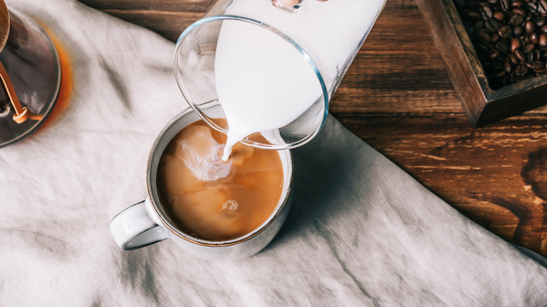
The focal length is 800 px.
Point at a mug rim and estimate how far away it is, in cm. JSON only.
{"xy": [195, 239], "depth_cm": 49.1}
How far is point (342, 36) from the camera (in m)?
0.453
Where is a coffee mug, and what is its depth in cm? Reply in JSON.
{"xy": [163, 226], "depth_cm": 50.5}
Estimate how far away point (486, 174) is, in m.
0.589
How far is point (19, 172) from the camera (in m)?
0.593
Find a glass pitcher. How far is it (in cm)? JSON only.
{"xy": [274, 54], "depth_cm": 46.2}
